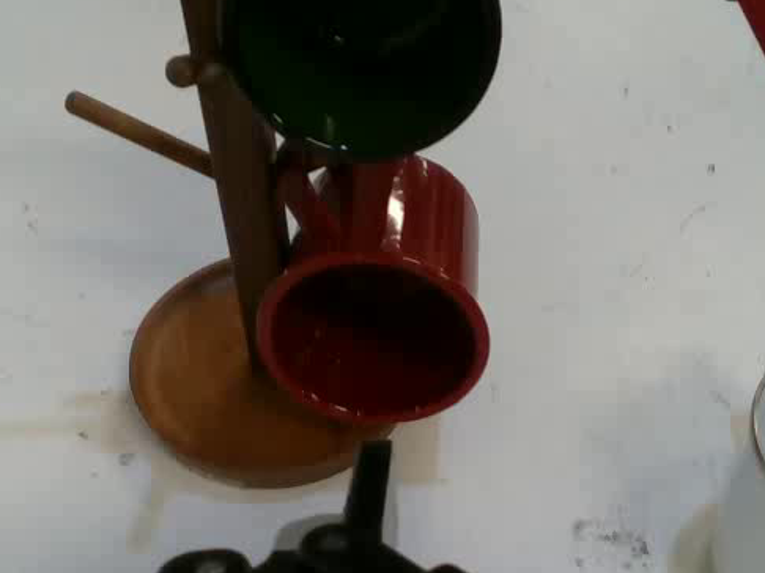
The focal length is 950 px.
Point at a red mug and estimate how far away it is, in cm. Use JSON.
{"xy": [370, 321], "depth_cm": 48.3}
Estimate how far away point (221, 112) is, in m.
0.363
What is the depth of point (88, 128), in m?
0.653
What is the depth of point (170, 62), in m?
0.291
